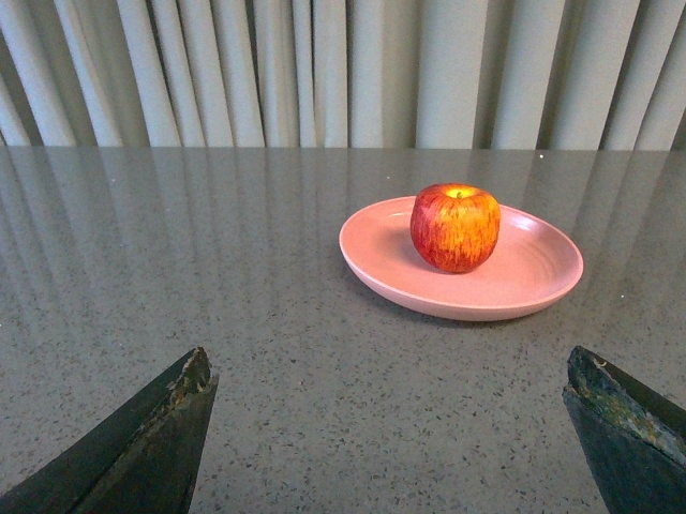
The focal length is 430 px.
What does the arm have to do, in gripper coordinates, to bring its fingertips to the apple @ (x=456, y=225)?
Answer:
right: 0.076 m, down: 0.066 m and forward: 0.212 m
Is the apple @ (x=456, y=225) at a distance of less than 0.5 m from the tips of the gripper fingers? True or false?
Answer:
true
